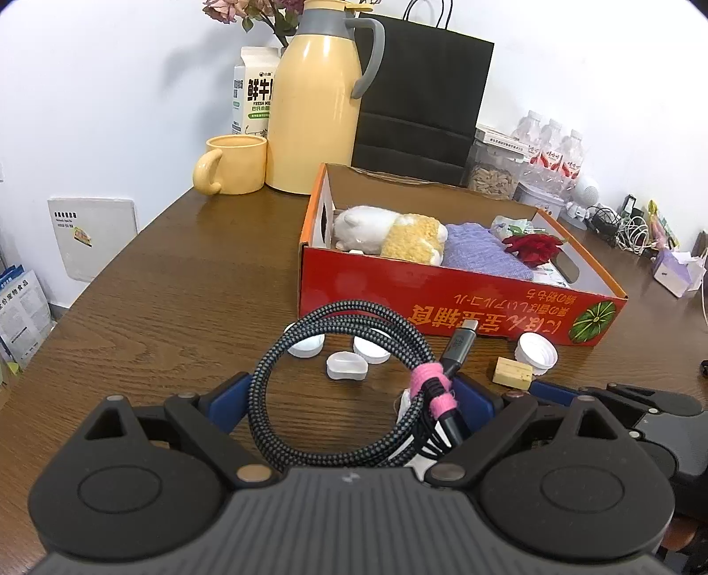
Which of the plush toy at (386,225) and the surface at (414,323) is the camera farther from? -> The plush toy at (386,225).
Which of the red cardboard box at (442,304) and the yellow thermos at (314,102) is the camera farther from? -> The yellow thermos.
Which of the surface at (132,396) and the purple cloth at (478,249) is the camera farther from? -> The purple cloth at (478,249).
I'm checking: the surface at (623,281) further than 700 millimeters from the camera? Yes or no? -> No.
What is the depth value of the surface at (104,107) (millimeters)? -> 580 millimeters.
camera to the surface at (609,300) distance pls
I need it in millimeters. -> 248 millimeters.
